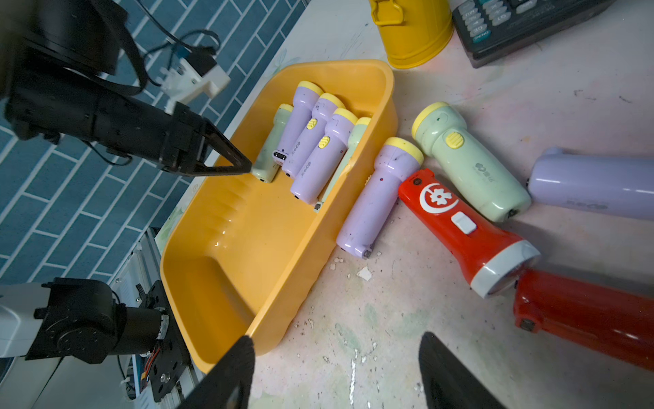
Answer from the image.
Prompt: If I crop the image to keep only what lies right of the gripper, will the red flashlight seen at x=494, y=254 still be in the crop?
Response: Yes.

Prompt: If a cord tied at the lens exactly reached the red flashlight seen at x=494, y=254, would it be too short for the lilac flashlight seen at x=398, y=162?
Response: Yes.

